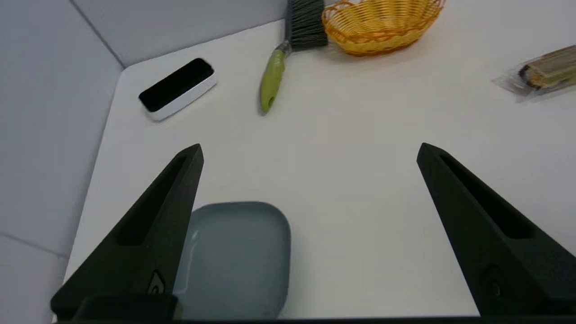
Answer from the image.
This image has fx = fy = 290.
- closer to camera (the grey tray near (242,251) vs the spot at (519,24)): The grey tray near (242,251).
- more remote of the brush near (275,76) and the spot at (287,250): The brush near (275,76).
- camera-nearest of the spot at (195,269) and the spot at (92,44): The spot at (195,269).
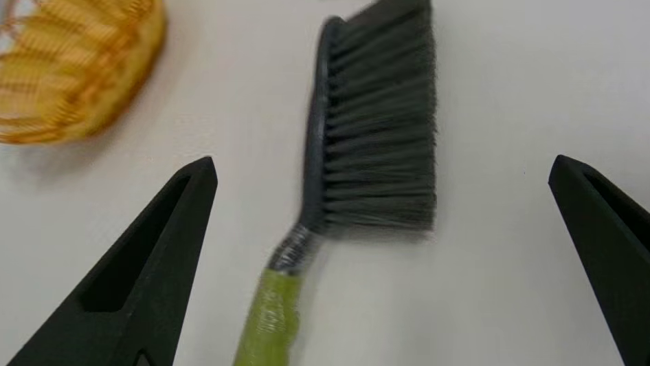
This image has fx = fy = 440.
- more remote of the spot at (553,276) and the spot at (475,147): The spot at (475,147).
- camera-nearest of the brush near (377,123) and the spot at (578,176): The spot at (578,176).
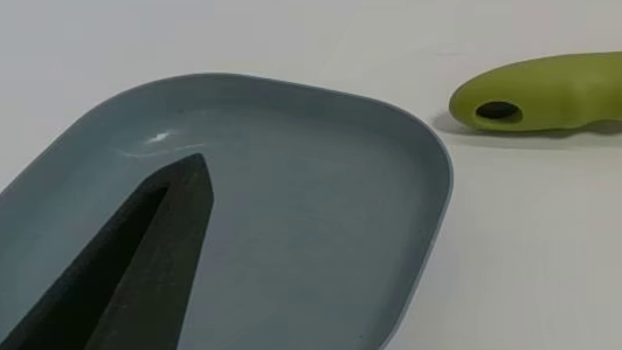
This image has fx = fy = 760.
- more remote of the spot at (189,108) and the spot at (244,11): The spot at (244,11).
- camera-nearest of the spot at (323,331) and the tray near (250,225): The spot at (323,331).
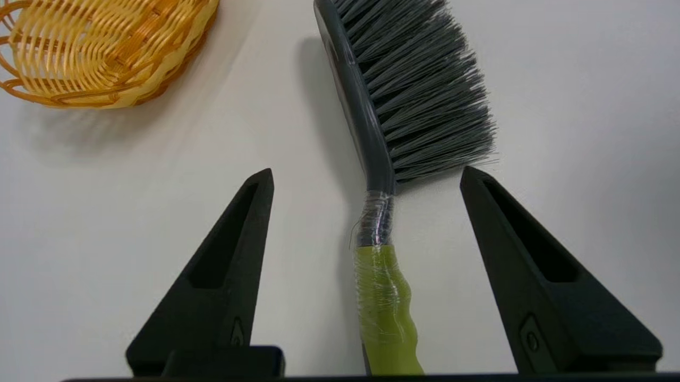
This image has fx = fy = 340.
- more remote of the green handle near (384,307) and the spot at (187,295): The green handle near (384,307).
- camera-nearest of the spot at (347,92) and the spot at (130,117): The spot at (347,92).
